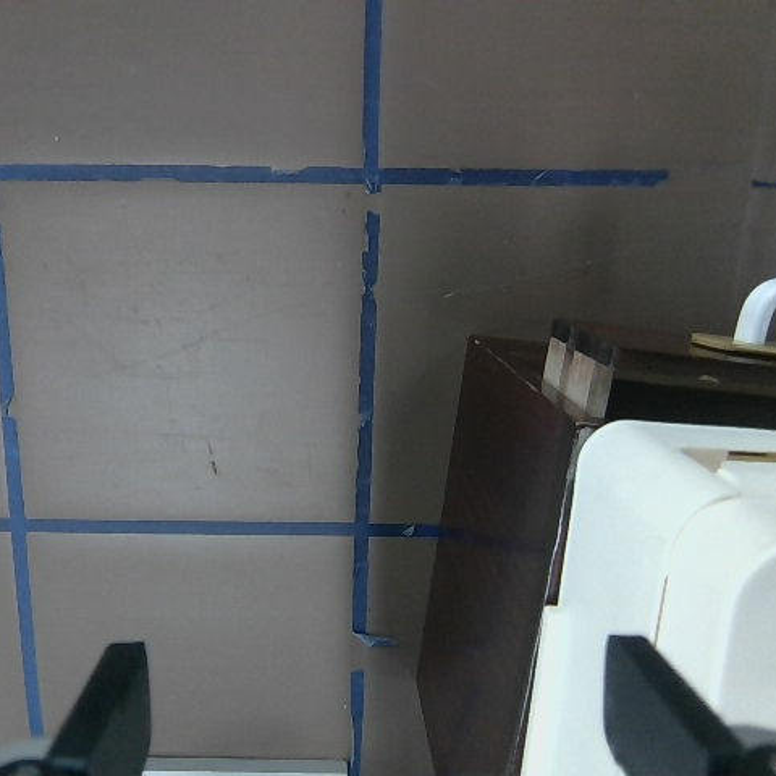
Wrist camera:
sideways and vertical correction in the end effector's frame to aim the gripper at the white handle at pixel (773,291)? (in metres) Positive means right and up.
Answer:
(0.207, 0.082)
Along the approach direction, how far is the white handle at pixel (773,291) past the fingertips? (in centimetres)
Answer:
21.1
